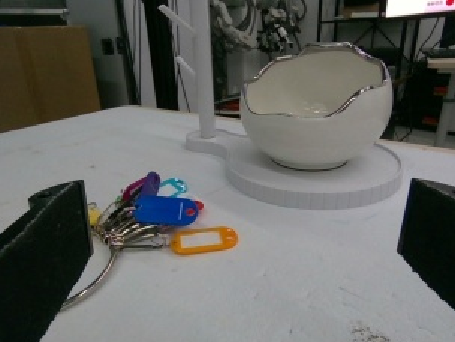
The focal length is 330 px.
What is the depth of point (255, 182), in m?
0.282
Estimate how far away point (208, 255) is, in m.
0.215
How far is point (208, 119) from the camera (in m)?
0.410
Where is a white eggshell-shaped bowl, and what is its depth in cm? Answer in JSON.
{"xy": [316, 99], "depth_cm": 34.6}
